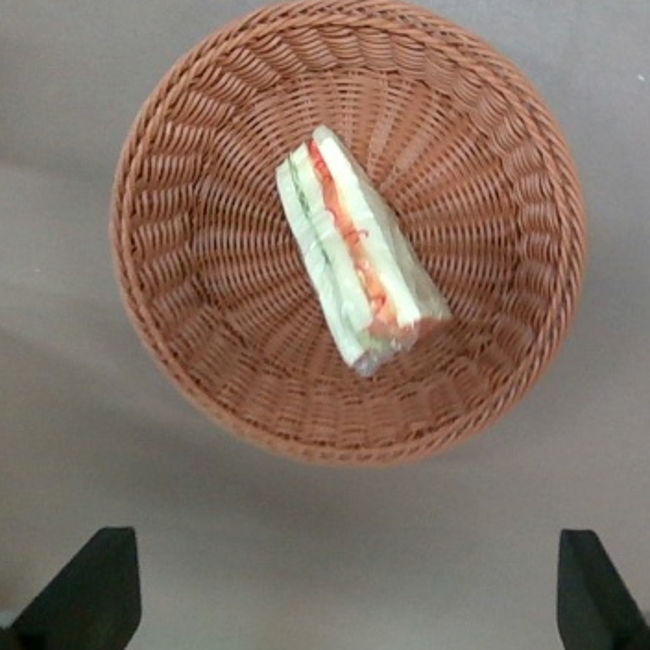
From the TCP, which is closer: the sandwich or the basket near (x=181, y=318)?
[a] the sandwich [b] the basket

[a]

